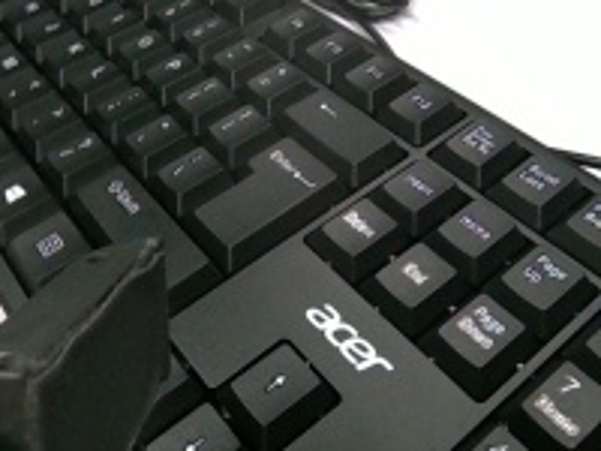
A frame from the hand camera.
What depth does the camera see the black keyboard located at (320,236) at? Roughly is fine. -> 15 cm
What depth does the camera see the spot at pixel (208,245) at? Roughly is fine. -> 16 cm
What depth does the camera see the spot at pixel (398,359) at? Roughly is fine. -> 13 cm
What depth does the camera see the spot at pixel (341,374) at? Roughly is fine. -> 13 cm
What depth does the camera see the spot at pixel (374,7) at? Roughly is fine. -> 24 cm
